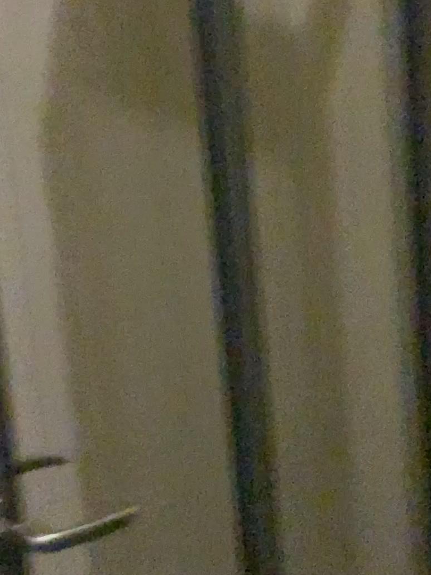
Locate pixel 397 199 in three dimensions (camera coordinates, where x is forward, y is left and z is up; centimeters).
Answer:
(145, -29, 14)

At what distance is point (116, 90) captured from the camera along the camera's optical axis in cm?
135

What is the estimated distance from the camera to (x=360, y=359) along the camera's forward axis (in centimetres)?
162

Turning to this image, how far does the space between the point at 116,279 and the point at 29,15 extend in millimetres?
420

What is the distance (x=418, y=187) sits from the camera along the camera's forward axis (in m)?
1.40

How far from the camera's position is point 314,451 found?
1724 mm

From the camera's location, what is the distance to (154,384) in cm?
146

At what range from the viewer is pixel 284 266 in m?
1.64

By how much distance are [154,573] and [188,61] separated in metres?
0.84

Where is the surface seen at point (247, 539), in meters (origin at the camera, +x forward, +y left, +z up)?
(1.32, -0.05, -0.36)

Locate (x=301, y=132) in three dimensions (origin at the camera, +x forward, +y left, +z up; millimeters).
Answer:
(1602, -154, 276)

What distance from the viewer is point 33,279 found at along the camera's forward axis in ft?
4.86

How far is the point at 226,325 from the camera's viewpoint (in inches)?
48.2

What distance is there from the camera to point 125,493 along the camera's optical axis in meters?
1.45
